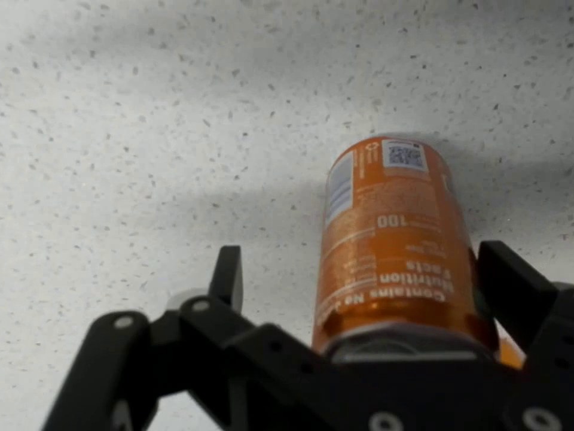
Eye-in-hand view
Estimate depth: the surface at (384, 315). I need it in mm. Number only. 124
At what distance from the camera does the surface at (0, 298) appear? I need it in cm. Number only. 25
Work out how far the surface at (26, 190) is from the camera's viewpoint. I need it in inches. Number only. 8
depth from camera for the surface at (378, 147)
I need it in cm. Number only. 18
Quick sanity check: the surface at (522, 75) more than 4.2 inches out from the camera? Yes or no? Yes.
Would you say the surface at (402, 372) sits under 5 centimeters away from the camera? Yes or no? No.
